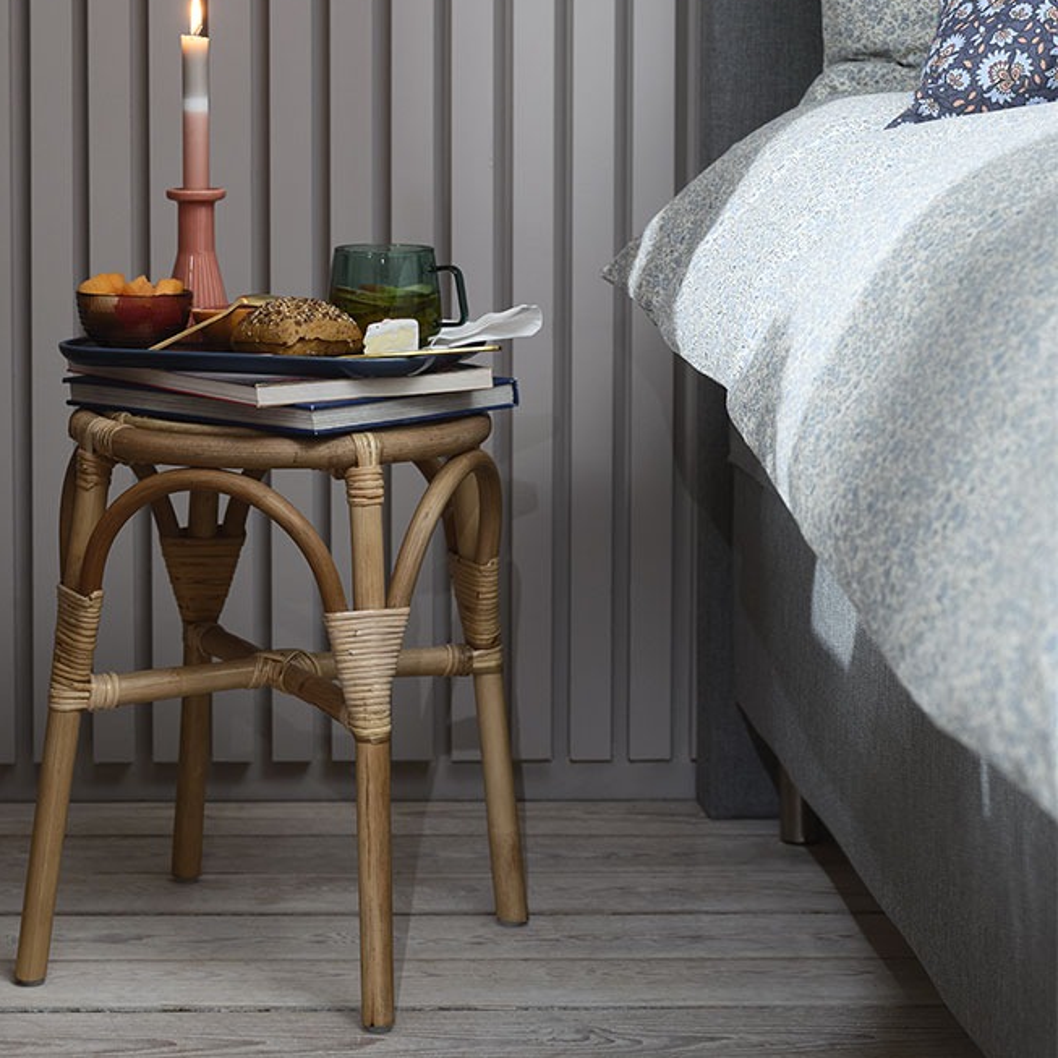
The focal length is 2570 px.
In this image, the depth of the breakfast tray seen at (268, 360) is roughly 2.02 m.
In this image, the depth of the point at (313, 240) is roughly 2.61 m.
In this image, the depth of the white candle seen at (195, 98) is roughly 2.14 m.
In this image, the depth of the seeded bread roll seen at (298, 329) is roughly 2.04 m.
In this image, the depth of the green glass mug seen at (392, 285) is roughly 2.12 m.
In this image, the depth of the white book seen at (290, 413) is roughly 2.01 m.
